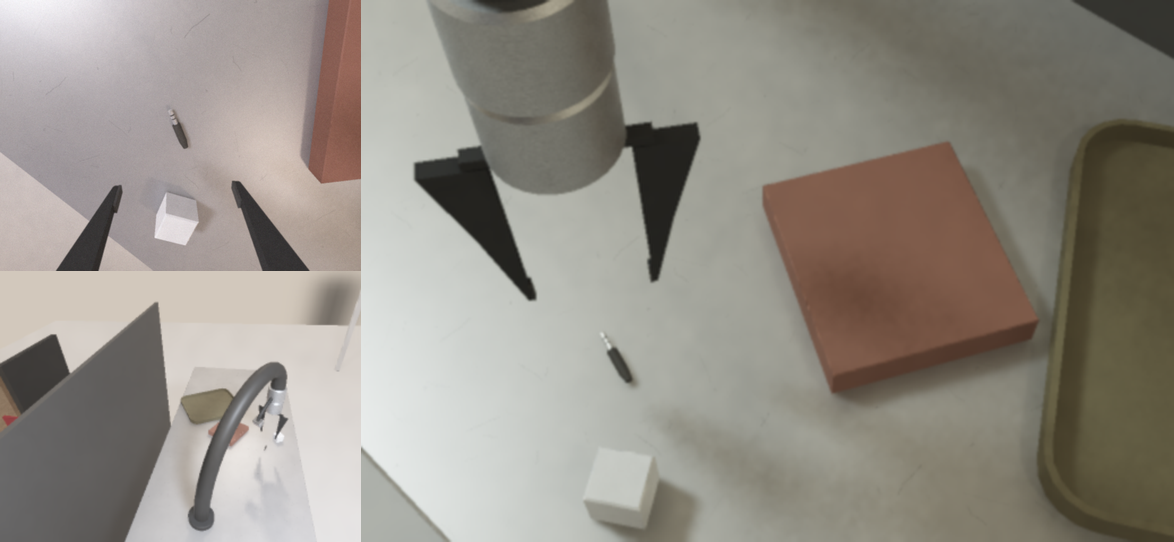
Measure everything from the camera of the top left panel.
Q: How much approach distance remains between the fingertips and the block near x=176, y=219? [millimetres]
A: 50 mm
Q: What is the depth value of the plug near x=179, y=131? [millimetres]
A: 208 mm
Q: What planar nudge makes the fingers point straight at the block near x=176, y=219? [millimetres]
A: Left 0 mm; down 77 mm
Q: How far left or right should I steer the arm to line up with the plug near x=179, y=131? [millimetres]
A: Right 3 mm
